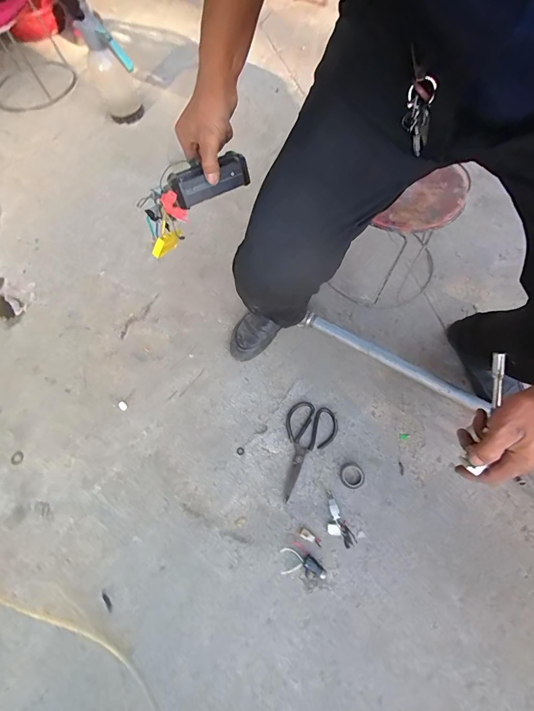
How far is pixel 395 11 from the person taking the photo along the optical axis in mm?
356

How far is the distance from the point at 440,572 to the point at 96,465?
751 mm

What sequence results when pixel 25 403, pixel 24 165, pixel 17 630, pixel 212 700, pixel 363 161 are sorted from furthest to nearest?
1. pixel 24 165
2. pixel 25 403
3. pixel 17 630
4. pixel 212 700
5. pixel 363 161

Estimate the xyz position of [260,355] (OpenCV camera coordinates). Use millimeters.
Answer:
(-17, -1, 840)

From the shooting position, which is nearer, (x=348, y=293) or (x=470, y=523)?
(x=470, y=523)

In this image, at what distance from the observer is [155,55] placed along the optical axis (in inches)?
55.11

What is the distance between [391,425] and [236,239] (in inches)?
26.71

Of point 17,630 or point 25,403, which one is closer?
point 17,630

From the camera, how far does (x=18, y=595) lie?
66.9cm

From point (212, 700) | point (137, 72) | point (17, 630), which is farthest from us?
point (137, 72)

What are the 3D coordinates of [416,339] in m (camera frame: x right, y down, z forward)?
(0.372, -0.039, 0.833)

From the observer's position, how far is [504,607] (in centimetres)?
61.8

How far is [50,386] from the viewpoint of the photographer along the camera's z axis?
851 mm

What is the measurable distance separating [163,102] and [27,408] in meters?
1.22

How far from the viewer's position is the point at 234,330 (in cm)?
85.4

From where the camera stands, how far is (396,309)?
867 millimetres

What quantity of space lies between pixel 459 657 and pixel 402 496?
27.1cm

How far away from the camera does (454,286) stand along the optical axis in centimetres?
88.0

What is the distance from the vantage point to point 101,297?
0.95 meters

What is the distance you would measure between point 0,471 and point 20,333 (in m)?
0.36

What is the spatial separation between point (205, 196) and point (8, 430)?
74.0 centimetres

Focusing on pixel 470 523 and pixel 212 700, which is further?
pixel 470 523

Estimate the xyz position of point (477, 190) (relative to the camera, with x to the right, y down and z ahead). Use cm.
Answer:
(63.4, -49.8, 100.9)
